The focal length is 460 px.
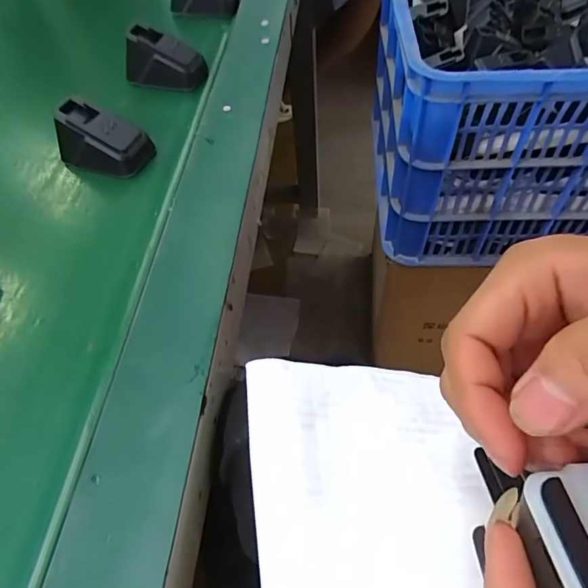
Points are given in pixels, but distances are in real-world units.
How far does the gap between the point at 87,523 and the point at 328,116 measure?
152.8cm

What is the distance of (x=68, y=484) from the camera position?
0.737 feet

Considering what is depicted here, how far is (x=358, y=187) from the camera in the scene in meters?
1.372

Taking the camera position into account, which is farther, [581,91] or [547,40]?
[547,40]

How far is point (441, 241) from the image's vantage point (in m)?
0.659

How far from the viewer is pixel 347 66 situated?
4.619 ft

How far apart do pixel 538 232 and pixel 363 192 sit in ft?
2.497

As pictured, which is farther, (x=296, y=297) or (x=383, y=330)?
(x=296, y=297)

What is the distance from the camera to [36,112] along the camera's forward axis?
1005 mm

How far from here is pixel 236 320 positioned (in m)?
0.294

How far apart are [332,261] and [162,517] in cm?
100.0

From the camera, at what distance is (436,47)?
0.577m

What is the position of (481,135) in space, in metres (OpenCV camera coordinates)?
(0.211, -0.179, 0.522)

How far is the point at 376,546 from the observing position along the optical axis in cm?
21.2

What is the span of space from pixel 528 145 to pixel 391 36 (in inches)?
11.03

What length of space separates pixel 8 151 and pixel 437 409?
1.107 meters

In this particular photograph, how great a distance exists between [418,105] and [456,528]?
416 millimetres

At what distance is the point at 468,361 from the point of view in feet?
0.501

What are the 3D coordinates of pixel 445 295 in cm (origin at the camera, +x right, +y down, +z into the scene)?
(26.1, 0.2, 79.7)

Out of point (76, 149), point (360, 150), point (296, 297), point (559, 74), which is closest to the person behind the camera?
point (76, 149)

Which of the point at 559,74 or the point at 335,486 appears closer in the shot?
the point at 335,486

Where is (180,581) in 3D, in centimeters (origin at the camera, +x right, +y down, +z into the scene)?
(-5.4, 13.7, 22.1)

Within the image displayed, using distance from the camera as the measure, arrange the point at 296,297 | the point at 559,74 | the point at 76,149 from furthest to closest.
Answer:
the point at 296,297, the point at 559,74, the point at 76,149
